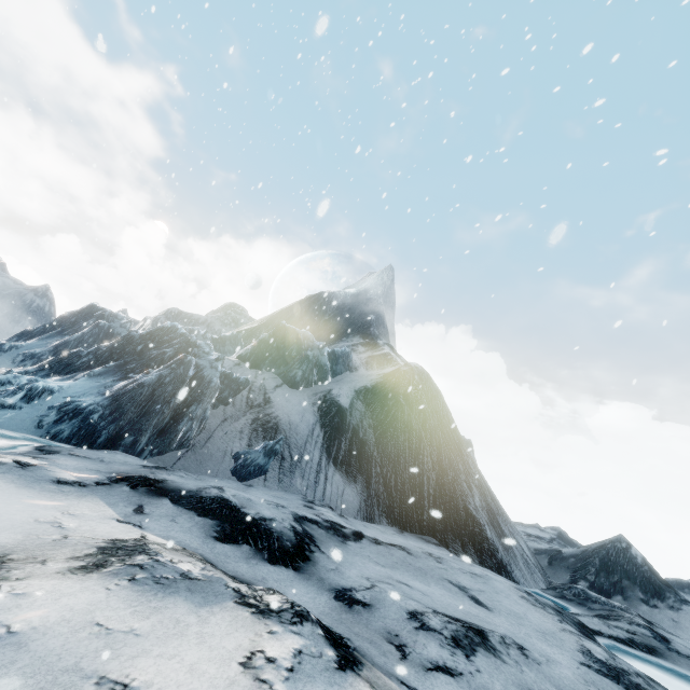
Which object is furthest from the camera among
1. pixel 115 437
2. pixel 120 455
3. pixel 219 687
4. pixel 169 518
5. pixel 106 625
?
pixel 115 437

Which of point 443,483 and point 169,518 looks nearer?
point 169,518

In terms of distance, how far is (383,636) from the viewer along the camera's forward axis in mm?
4676

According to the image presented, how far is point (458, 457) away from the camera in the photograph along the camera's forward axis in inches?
826

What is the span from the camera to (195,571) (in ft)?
13.2

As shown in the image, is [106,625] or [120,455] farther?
[120,455]

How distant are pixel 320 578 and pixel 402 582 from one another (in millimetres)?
2790

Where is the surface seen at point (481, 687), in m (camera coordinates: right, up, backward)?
(1.66, -4.16, -4.20)

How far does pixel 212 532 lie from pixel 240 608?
339 cm

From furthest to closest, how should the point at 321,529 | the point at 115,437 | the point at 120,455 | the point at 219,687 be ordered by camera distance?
the point at 115,437 → the point at 120,455 → the point at 321,529 → the point at 219,687

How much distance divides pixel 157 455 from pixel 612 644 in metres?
16.0

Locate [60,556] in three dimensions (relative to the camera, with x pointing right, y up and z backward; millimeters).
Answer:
(-3125, -2330, -3795)

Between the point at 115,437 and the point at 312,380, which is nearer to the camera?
the point at 115,437

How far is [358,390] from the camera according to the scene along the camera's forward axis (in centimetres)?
2222

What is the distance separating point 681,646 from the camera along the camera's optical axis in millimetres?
11781

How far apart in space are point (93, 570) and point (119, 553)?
1.84ft

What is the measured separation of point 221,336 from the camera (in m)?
35.5

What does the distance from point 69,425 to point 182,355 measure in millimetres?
5231

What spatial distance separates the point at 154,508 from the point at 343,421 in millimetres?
12854

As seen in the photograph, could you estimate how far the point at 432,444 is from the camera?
19.7 metres

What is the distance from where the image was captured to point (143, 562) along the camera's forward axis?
383 cm

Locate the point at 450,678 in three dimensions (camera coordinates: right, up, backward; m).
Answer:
(1.26, -4.00, -4.13)

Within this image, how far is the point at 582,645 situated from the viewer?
7207mm
